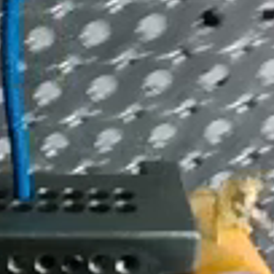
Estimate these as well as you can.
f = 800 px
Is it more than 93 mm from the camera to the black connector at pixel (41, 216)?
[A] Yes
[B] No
[A]
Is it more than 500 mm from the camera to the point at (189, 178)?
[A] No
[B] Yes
[A]
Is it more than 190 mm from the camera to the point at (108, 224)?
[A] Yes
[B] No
[B]
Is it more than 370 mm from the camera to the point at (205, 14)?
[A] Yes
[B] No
[B]
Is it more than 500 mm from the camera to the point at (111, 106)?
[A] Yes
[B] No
[B]
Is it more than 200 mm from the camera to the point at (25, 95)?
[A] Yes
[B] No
[A]
